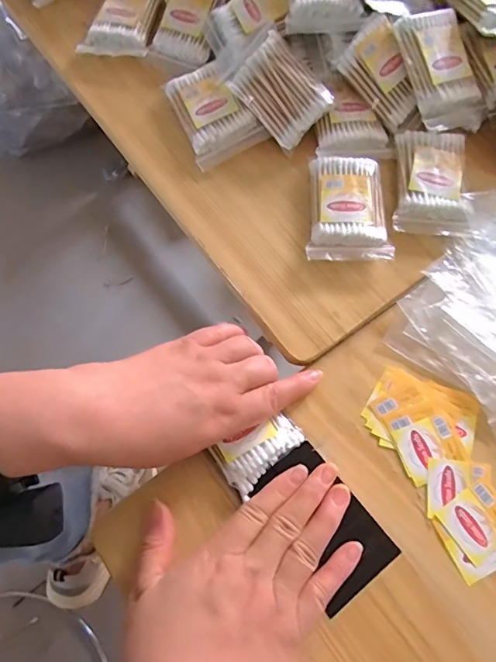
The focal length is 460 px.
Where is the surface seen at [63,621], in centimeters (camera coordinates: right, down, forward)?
(-29.9, 47.2, 74.9)

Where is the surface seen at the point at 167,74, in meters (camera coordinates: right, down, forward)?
(-0.072, -0.231, 0.415)

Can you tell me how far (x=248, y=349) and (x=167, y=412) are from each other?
7.5 cm

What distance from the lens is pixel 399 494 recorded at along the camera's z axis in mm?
309

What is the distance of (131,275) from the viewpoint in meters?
0.944

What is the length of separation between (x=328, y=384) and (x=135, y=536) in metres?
0.167

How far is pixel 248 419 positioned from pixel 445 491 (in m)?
0.142

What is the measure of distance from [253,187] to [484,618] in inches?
13.55

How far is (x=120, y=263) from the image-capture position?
95.1 cm

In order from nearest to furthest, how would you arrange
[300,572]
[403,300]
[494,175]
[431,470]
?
[300,572] < [431,470] < [403,300] < [494,175]

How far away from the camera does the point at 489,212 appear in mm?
360

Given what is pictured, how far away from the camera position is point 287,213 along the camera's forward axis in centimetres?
37.5

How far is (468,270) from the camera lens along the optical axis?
0.349 metres

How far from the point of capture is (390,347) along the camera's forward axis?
340 mm

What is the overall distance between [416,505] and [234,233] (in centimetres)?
23.9

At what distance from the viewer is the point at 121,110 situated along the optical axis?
0.412 metres

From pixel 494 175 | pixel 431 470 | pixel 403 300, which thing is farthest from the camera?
pixel 494 175

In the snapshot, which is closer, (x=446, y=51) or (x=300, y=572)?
(x=300, y=572)

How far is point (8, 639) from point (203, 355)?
0.744 meters

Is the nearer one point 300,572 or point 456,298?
point 300,572

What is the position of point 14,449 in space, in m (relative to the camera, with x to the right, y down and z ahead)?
(-0.121, 0.061, 0.239)

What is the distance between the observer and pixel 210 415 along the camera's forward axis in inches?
11.01
